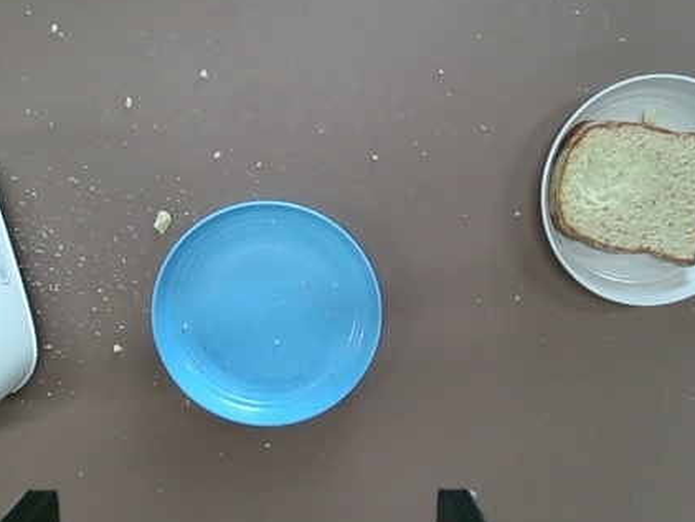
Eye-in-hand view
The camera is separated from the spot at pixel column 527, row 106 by 57.1 cm.
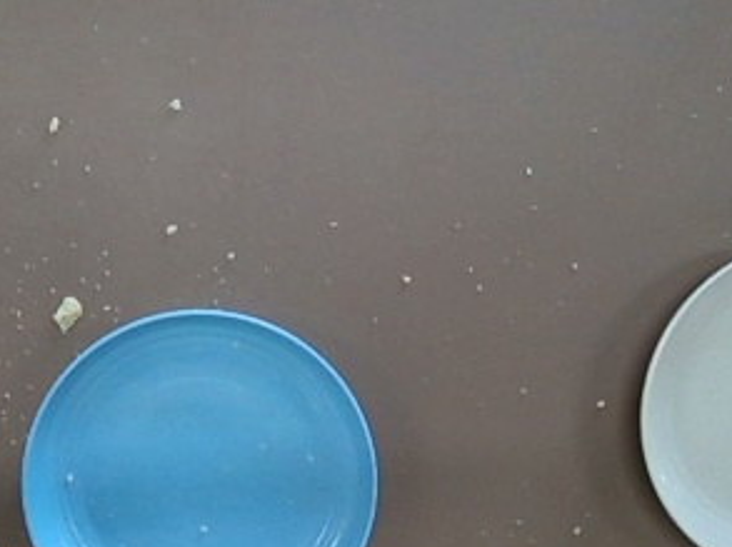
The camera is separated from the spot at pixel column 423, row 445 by 57.0 cm.
